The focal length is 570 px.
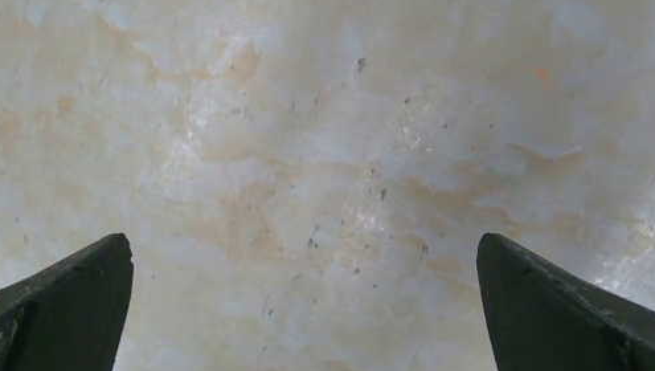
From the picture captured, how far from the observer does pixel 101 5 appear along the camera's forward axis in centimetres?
29.3

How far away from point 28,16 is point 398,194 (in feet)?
0.753

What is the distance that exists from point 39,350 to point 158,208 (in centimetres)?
20.2

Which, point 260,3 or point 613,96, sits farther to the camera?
point 260,3

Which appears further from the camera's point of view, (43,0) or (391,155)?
(43,0)

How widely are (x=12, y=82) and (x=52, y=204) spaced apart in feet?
0.242

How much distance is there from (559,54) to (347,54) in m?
0.086

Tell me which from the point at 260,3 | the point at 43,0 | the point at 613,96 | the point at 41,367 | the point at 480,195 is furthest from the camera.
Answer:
the point at 43,0

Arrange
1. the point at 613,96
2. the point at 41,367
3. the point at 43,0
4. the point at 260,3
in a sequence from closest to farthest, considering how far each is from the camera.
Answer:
the point at 41,367
the point at 613,96
the point at 260,3
the point at 43,0

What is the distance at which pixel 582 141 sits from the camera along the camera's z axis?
0.219 meters

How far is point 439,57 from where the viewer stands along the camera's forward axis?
23.4 cm

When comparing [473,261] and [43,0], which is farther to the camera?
[43,0]

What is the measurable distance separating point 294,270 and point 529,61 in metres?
0.137

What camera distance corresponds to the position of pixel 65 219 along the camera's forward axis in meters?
0.317

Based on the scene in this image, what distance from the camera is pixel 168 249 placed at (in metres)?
0.294

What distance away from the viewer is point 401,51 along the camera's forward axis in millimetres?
240

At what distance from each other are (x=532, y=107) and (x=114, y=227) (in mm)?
217

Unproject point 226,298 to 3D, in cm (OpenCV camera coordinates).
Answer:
(-5.0, 5.6, 28.4)

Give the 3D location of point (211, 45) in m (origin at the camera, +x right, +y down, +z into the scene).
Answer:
(-0.056, -0.067, 0.272)

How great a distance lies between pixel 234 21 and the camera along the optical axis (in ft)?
0.873

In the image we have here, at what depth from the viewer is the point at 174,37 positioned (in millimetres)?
279

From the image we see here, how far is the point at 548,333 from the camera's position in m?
0.106

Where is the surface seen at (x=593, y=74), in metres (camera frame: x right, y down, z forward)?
(0.100, -0.042, 0.215)
